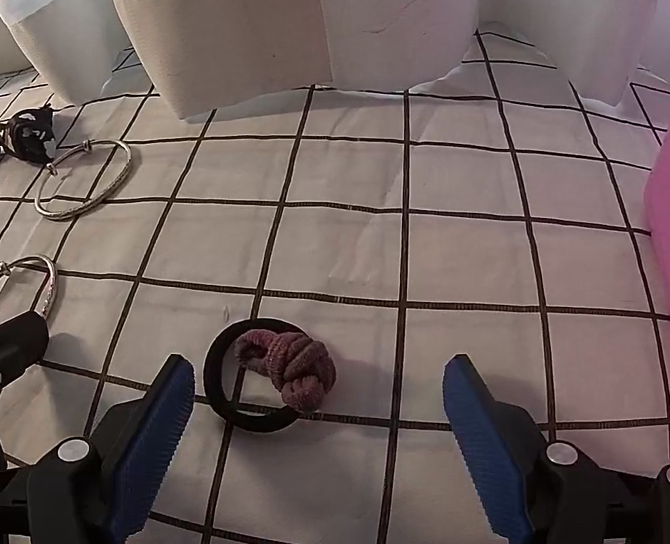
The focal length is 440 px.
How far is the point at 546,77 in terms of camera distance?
7.95 inches

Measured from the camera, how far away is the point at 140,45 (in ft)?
0.560

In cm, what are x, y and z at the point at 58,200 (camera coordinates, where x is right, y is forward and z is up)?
(-13.0, 17.5, 3.3)

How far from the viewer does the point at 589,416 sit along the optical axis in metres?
0.111

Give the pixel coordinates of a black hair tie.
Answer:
[254, 382]

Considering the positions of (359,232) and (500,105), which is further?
(500,105)

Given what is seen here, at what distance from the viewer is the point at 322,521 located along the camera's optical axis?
0.103 m

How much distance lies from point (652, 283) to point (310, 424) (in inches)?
5.20

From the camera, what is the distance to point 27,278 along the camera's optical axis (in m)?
0.152

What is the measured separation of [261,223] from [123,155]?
8.9 centimetres

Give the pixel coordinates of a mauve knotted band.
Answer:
[291, 360]

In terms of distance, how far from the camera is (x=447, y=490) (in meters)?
0.105

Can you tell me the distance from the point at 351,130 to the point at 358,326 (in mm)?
93

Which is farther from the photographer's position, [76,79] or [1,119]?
[1,119]

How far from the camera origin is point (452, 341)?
12.9 cm

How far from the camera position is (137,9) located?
0.154 m

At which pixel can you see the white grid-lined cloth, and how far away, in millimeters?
(459,218), 154 millimeters

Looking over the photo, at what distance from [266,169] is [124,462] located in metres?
0.131

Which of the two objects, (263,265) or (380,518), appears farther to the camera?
(263,265)

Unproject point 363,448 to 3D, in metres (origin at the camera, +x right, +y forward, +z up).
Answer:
(0.008, 0.114, -0.049)
